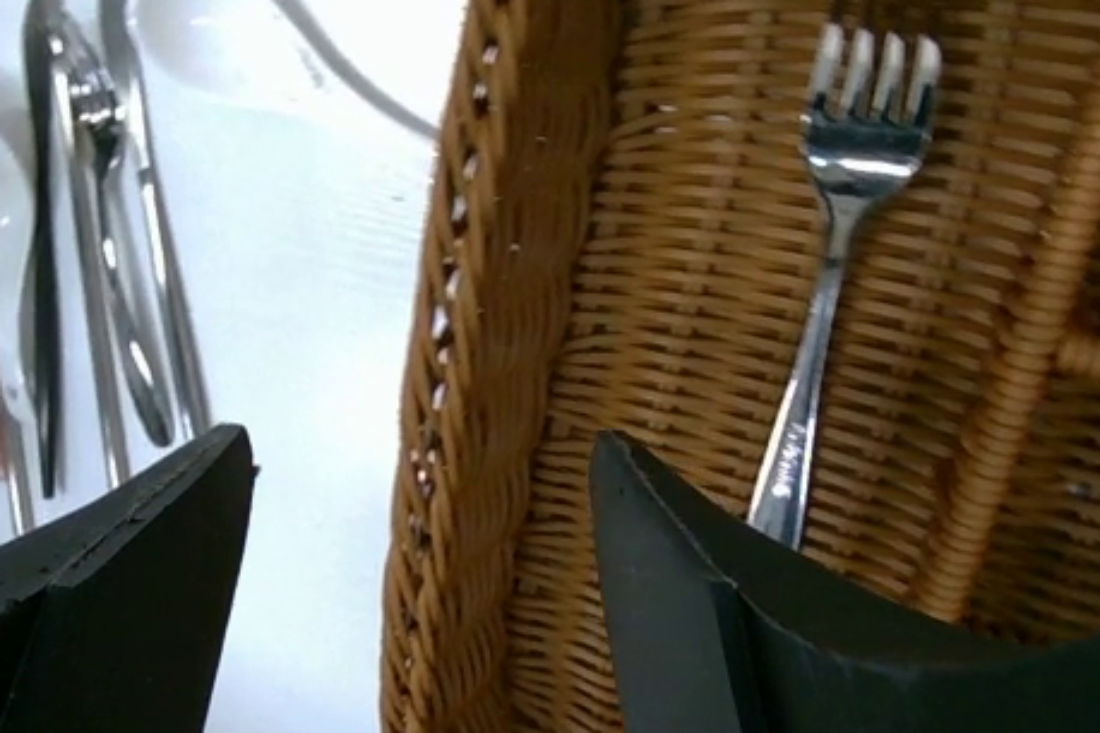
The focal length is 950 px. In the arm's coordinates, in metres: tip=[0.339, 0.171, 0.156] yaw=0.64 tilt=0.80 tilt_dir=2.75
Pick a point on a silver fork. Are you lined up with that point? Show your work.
Silver fork: at (861, 138)
Going straight down, the gripper lands at: (656, 309)
Error right in the image ≈ 0.050 m
Error up in the image ≈ 0.047 m
Image right, in the arm's axes = (cos(yaw), sin(yaw)) = (cos(0.64), sin(0.64)) = (0.802, 0.597)
Image up, in the arm's axes = (-sin(yaw), cos(yaw)) = (-0.597, 0.802)
Move = error right × image right + error up × image up = 0.050 × (0.802, 0.597) + 0.047 × (-0.597, 0.802) = (0.012, 0.068) m
Target = tip + move = (0.339, 0.171) + (0.012, 0.068) = (0.351, 0.239) m
Length of the move = √(0.012² + 0.068²) = 0.069 m
Lined up (within 0.02 m)? 0.069 ≥ 0.02, so no
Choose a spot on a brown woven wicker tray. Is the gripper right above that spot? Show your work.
Brown woven wicker tray: at (620, 248)
Going straight down, the gripper lands at: (656, 309)
Error right in the image ≈ -0.012 m
Error up in the image ≈ 0.016 m
Image right, in the arm's axes = (cos(yaw), sin(yaw)) = (cos(0.64), sin(0.64)) = (0.802, 0.597)
Image up, in the arm's axes = (-sin(yaw), cos(yaw)) = (-0.597, 0.802)
Move = error right × image right + error up × image up = -0.012 × (0.802, 0.597) + 0.016 × (-0.597, 0.802) = (-0.019, 0.006) m
Target = tip + move = (0.339, 0.171) + (-0.019, 0.006) = (0.320, 0.177) m
Length of the move = √((-0.019)² + 0.006²) = 0.01992 m
Lined up (within 0.02 m)? 0.01992 < 0.02, so yes
